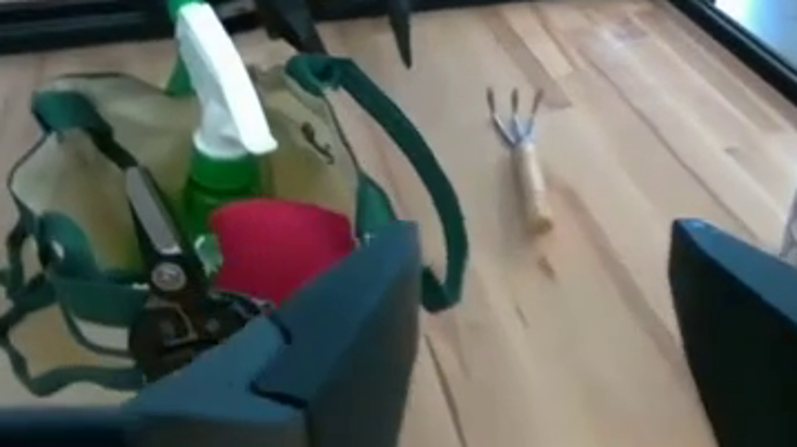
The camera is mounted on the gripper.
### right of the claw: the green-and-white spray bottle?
no

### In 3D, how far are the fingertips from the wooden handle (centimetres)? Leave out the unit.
40.2

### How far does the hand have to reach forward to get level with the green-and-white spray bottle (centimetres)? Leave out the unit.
19.7

